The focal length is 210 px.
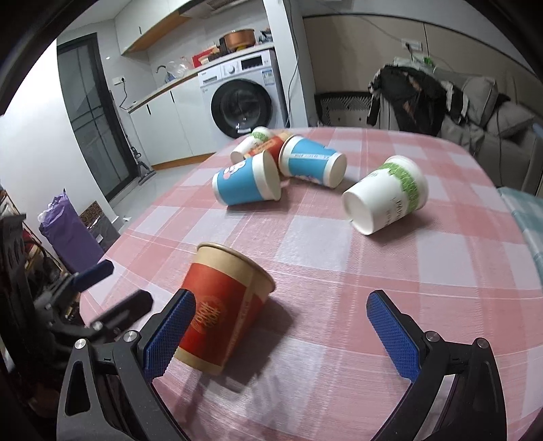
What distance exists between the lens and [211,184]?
393 millimetres

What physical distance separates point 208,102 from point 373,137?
1390mm

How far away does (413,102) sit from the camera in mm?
719

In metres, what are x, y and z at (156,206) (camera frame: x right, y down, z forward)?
(-0.264, -0.061, 0.383)

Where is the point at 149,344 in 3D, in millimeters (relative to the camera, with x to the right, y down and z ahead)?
(-53, 44, 62)

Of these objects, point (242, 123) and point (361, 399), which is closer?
point (361, 399)

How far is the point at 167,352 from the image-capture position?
7.1 centimetres

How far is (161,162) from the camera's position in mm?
2015

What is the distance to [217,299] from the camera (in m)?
0.126

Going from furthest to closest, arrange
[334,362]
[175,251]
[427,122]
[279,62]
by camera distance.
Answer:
[279,62]
[427,122]
[175,251]
[334,362]

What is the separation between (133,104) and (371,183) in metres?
2.560

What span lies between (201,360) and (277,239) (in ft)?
0.524

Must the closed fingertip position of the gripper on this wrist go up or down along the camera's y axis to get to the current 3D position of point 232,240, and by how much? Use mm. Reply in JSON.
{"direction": "up", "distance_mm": 29}

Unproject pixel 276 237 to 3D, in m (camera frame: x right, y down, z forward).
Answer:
(-0.005, 0.004, 0.244)

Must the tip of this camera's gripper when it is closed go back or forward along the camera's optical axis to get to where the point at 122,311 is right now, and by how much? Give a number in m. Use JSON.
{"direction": "back", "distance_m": 0.029}

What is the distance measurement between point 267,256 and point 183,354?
13.8 centimetres

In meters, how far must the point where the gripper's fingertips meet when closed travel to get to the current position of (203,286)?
0.053

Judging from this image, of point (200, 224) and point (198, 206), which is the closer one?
point (200, 224)

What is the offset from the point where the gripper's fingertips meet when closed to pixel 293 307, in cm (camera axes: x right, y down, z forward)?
(0.9, 2.7, 4.6)

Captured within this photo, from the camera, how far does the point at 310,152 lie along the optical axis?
277 millimetres

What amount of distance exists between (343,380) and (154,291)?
0.225m

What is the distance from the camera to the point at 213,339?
0.386 ft

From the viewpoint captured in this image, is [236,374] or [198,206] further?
[198,206]

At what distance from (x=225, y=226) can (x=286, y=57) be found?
134.0 centimetres

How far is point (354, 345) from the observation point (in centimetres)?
13.8

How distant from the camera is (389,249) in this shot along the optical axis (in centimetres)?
19.8

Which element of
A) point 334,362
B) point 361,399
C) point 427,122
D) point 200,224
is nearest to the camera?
point 361,399
